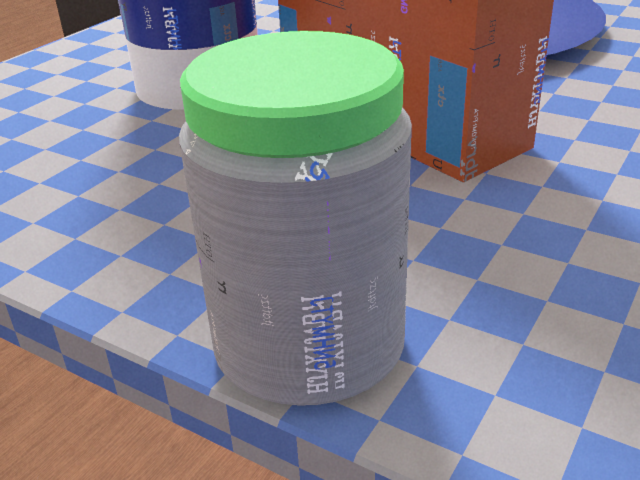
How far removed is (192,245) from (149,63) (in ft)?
0.574

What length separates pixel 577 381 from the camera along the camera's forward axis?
0.262 m

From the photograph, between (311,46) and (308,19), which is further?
(308,19)

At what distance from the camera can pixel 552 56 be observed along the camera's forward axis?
0.531m

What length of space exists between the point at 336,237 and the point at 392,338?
0.057 metres

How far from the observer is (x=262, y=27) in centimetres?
61.4

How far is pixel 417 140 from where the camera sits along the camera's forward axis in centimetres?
39.8

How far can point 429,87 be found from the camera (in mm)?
375

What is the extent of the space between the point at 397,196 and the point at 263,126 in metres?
0.051

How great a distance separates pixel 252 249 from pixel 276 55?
62 mm

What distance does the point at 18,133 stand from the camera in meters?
0.458

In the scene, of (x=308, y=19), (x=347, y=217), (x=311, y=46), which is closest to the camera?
(x=347, y=217)

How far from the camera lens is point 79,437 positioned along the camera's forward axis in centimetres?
136.5

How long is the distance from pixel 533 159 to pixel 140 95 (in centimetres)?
26.0

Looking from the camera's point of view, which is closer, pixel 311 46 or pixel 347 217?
pixel 347 217

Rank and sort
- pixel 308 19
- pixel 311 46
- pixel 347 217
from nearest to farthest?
pixel 347 217
pixel 311 46
pixel 308 19

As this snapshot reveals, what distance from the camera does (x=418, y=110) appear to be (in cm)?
38.9

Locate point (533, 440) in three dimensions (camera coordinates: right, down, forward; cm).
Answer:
(7.0, 6.6, 24.1)

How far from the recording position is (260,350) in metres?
0.240

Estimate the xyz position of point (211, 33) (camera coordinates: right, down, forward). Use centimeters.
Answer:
(-6.7, -12.8, 45.4)

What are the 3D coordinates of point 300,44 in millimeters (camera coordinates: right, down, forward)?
(-6, -63, 235)

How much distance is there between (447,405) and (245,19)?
1.005 ft
